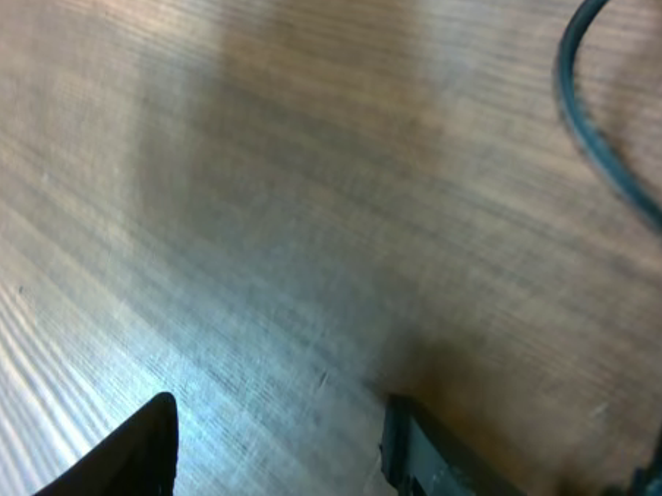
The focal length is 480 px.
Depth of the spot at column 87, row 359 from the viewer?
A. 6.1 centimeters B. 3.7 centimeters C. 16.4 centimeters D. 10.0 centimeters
C. 16.4 centimeters
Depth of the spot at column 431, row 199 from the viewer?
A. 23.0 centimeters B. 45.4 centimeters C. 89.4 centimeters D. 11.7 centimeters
D. 11.7 centimeters
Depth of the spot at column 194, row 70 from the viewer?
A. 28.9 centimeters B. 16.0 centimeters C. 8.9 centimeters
B. 16.0 centimeters
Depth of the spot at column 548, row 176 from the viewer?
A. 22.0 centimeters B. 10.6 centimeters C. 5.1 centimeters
B. 10.6 centimeters
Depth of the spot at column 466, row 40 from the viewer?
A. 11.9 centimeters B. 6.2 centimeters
A. 11.9 centimeters
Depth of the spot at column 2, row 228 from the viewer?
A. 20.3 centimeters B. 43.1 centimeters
A. 20.3 centimeters
